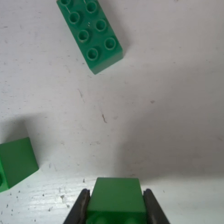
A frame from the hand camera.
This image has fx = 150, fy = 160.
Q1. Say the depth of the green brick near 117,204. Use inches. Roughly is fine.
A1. 3 inches.

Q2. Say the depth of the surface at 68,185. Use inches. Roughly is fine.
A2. 6 inches.

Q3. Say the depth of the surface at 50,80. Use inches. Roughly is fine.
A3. 6 inches.

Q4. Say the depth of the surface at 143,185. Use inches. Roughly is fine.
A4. 6 inches.

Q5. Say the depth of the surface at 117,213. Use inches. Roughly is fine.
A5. 3 inches.

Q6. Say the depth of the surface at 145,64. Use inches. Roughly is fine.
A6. 6 inches.

